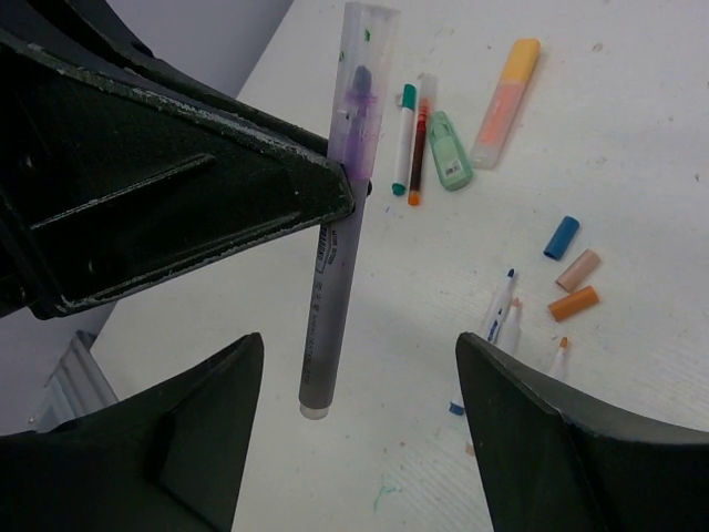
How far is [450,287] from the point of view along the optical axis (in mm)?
347

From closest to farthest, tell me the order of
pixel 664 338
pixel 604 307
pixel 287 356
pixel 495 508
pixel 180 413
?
pixel 180 413
pixel 495 508
pixel 664 338
pixel 604 307
pixel 287 356

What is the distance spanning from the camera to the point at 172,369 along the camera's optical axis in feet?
1.654

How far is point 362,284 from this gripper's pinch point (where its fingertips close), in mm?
246

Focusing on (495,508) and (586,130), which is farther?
(586,130)

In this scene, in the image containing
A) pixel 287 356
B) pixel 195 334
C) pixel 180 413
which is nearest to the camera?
pixel 180 413

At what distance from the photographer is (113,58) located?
11.8 cm

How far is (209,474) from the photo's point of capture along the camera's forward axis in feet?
0.329

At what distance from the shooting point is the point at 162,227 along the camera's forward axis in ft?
0.365

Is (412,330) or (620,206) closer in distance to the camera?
(620,206)

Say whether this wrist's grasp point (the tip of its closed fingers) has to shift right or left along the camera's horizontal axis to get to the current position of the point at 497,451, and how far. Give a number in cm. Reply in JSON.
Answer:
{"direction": "right", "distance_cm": 3.5}

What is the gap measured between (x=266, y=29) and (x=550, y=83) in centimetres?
48.9

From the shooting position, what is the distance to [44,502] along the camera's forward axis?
2.03 inches

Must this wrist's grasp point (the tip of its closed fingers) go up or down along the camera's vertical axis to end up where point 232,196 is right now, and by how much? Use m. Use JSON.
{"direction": "up", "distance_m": 0.036}

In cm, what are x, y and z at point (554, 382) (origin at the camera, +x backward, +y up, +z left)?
(-10.0, -2.5, -4.4)

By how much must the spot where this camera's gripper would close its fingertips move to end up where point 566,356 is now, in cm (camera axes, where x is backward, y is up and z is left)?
(-13.6, -3.7, -13.5)

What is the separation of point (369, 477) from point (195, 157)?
0.295 metres

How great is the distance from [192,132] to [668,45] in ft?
1.199

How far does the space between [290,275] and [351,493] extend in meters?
0.214

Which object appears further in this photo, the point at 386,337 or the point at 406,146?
the point at 406,146

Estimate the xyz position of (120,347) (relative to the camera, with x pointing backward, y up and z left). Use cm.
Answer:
(-58.1, -10.0, 32.7)

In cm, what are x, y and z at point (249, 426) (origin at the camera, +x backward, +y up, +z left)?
(-13.6, -4.8, 3.6)

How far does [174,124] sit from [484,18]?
41.9 centimetres

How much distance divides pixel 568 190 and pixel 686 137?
78 mm

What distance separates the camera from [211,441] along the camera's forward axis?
101mm

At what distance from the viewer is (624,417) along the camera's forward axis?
0.266 ft

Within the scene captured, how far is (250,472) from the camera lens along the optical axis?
39.3 centimetres
